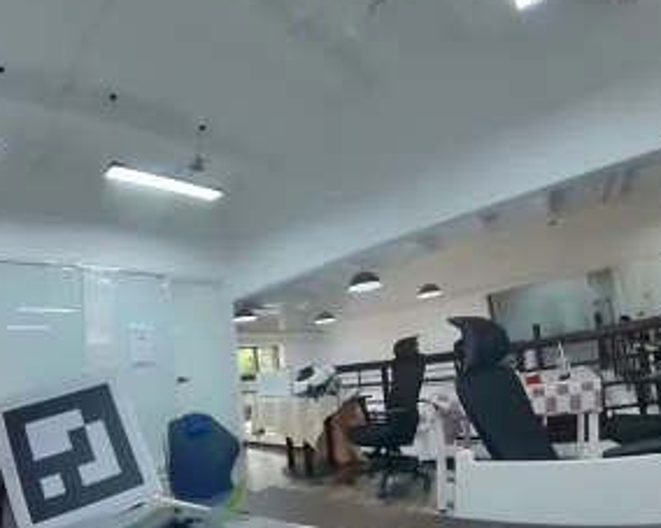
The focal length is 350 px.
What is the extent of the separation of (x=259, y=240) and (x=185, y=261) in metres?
1.053

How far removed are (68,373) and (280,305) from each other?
3809mm

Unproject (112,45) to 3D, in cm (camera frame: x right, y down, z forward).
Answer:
(-158.3, -192.4, 237.5)

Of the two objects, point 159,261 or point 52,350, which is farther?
point 159,261

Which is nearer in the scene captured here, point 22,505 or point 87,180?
point 22,505

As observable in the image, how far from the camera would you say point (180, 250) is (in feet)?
14.364

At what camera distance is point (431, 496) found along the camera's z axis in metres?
2.233

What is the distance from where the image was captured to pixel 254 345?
5512mm

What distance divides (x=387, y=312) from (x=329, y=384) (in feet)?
13.276

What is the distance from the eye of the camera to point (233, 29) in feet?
8.913

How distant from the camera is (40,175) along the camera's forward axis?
10.181 ft

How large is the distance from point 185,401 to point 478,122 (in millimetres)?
4290

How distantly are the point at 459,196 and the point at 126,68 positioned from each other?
3.169m

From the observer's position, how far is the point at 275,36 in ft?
9.549

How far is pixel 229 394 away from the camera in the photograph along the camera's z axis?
4.303 meters

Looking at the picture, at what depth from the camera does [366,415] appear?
115.64 inches

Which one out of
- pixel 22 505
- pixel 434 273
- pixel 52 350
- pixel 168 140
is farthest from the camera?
pixel 434 273

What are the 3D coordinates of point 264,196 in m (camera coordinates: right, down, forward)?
(-0.858, -0.930, 4.827)

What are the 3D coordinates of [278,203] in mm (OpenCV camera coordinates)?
(-659, -806, 4733)

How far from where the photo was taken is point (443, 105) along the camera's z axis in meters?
3.735

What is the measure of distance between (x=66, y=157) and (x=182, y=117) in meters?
1.379

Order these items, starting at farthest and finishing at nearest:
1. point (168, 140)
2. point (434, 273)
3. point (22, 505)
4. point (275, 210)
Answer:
point (434, 273), point (275, 210), point (168, 140), point (22, 505)

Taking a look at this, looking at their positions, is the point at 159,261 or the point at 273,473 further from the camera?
the point at 159,261
